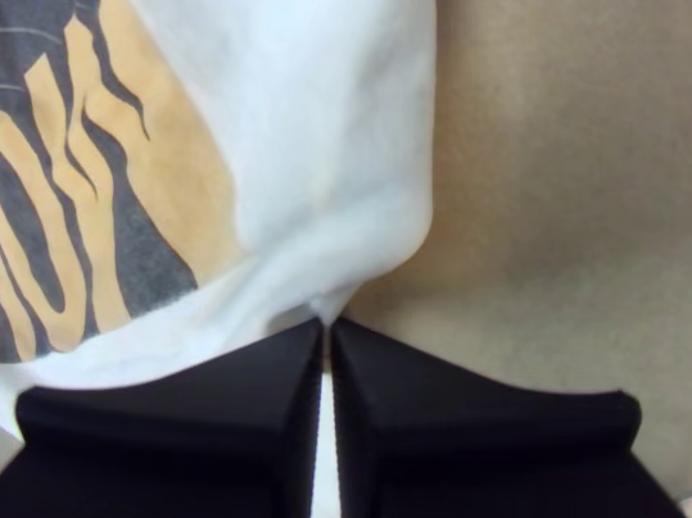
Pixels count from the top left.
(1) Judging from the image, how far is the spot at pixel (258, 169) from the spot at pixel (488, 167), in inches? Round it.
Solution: 2 in.
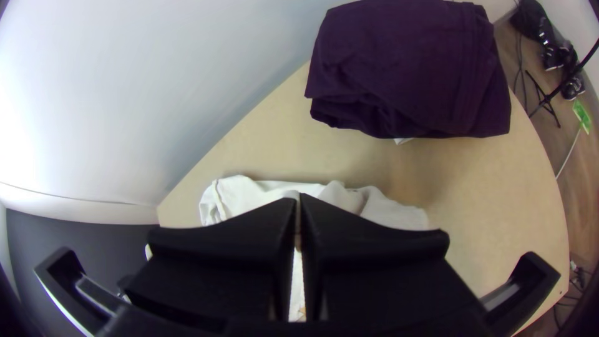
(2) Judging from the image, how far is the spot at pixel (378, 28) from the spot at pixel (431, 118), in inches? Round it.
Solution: 5 in.
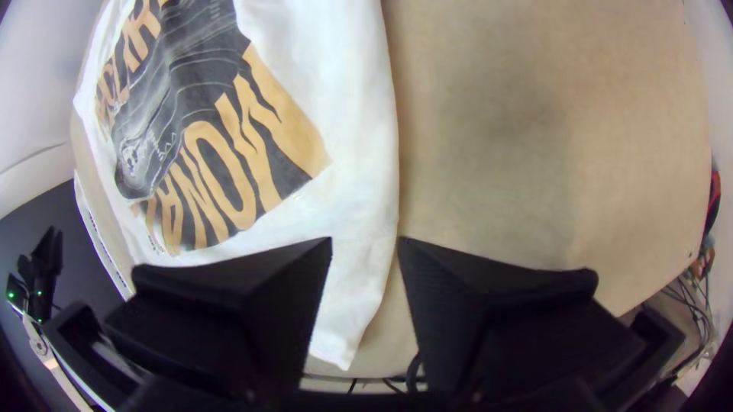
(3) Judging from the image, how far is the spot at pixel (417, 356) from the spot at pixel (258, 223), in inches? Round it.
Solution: 8 in.
